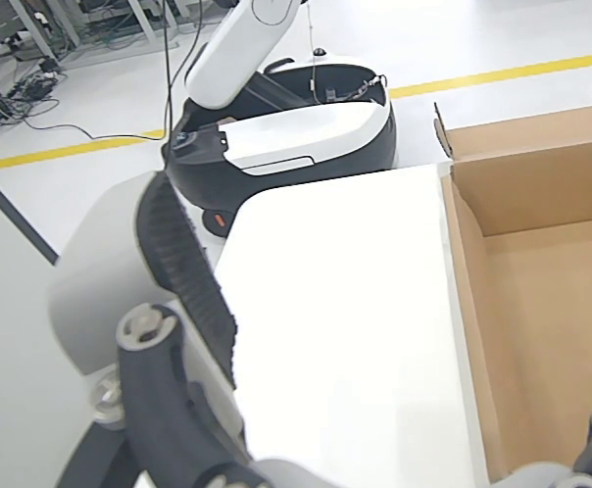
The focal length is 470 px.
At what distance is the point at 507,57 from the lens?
193.0 centimetres

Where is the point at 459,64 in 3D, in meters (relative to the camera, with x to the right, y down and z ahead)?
(0.740, -0.834, 2.019)

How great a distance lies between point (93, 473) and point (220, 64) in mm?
1381

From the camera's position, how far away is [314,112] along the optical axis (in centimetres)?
140.7

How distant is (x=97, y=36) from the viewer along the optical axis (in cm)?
376.3

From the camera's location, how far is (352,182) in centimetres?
46.5

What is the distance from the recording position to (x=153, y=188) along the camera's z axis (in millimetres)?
120

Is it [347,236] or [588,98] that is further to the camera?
[588,98]

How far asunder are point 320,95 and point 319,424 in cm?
144.5

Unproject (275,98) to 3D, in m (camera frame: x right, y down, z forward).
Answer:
(-0.066, -0.458, 1.495)

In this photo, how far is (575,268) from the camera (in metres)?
0.306

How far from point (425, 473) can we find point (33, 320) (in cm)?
44.5

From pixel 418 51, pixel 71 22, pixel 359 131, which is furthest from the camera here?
pixel 71 22

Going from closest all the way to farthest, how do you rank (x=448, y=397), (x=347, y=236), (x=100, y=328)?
1. (x=100, y=328)
2. (x=448, y=397)
3. (x=347, y=236)

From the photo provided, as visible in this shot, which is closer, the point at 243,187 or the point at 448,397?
the point at 448,397

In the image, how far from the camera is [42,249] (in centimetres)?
60.3

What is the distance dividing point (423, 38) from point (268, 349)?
92.73 inches

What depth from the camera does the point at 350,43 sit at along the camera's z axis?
2.503 meters

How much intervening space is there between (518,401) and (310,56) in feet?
5.335

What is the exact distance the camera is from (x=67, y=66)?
3497mm

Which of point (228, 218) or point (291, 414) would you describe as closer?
point (291, 414)

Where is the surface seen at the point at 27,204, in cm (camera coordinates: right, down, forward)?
(-113.9, -17.8, 227.6)

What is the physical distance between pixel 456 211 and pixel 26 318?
0.459m
